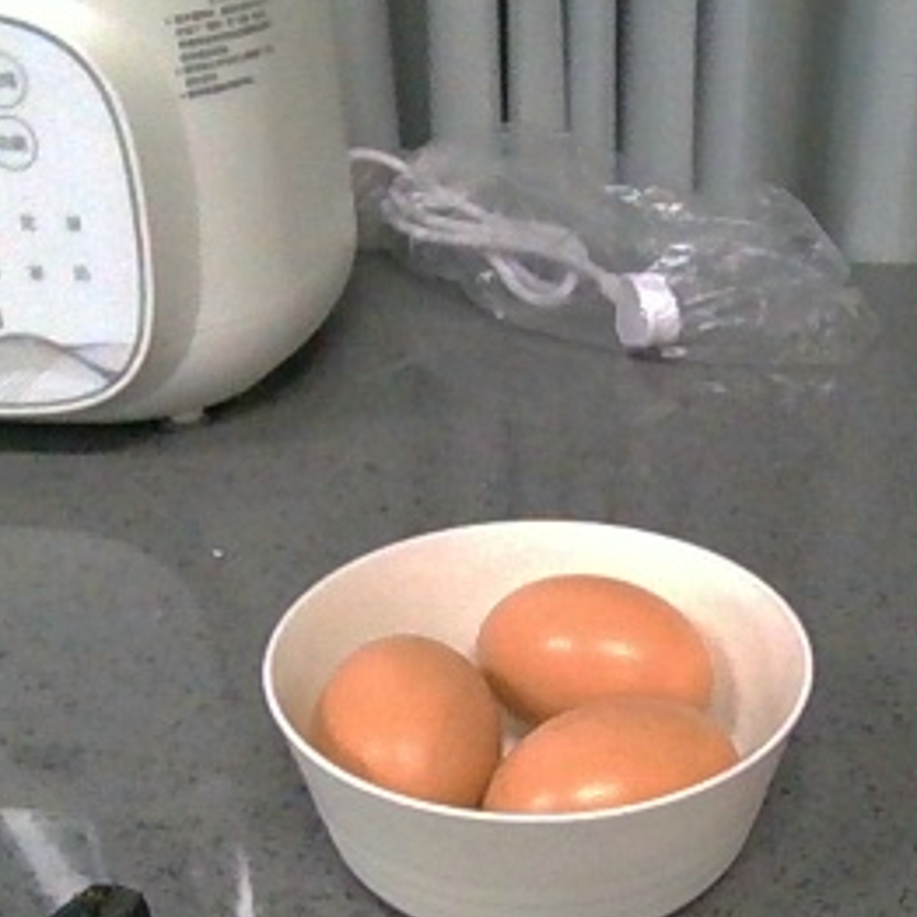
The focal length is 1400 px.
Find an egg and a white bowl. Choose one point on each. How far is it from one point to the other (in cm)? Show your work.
Egg: pixel (628, 750), depth ≈ 27.7 cm
White bowl: pixel (463, 873), depth ≈ 27.1 cm
Offset in the image plane ≈ 4.0 cm
Depth offset = 27.7 - 27.1 = 0.6 cm
Total distance = √(offset in the image plane² + depth offset²) = √(4.0² + 0.6²) = 4.0 cm
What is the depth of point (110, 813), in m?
0.329
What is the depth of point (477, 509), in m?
0.469
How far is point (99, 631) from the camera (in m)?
0.400
